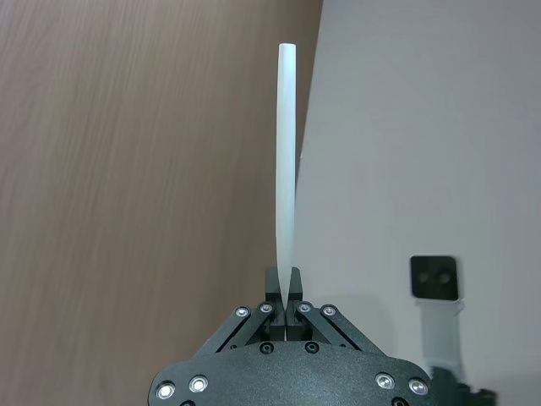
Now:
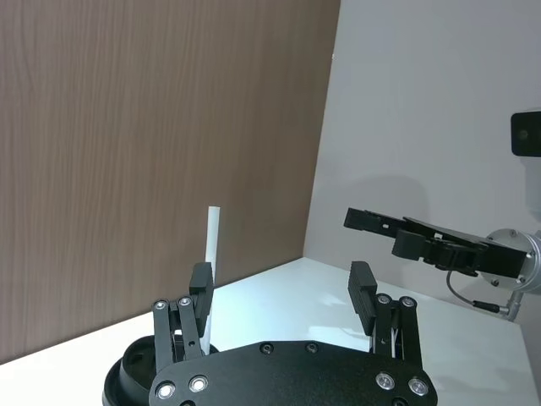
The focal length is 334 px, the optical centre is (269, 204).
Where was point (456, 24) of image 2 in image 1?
[404, 161]
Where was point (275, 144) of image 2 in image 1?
[243, 266]
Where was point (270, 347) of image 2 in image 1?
on the gripper
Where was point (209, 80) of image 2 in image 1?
[181, 215]
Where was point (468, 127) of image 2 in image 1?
[424, 250]
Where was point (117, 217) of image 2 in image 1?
[70, 369]
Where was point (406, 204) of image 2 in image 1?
[372, 323]
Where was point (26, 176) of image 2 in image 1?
out of view
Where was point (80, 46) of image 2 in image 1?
[57, 201]
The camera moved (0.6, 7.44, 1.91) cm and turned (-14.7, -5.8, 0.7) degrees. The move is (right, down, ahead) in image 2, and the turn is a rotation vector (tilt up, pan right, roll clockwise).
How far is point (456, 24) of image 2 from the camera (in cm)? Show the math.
Same point in image 1: (404, 161)
Lens distortion: small
Corrected for the turn = (404, 161) rotated by (14.7, 5.8, -0.7) degrees = (456, 62)
Shift in y = 62 − 24 = 38 px
Pixels from centre = 62 − 204 = -142 px
Depth = (focal length × move down − pixels from centre × move ahead) ÷ shift = (334 × 7.44 − (-142) × 1.91) ÷ 38 = (2484.96 − (-271.22)) ÷ 38 = 2756.18 ÷ 38 = 72.5 cm
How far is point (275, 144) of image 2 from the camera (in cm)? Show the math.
Same point in image 1: (243, 266)
Lens distortion: small
Corrected for the turn = (243, 266) rotated by (14.7, 5.8, -0.7) degrees = (277, 180)
Shift in y = 180 − 144 = 36 px
Pixels from centre = 180 − 204 = -24 px
Depth = (focal length × move down − pixels from centre × move ahead) ÷ shift = (334 × 7.44 − (-24) × 1.91) ÷ 36 = (2484.96 − (-45.84)) ÷ 36 = 2530.8 ÷ 36 = 70.3 cm
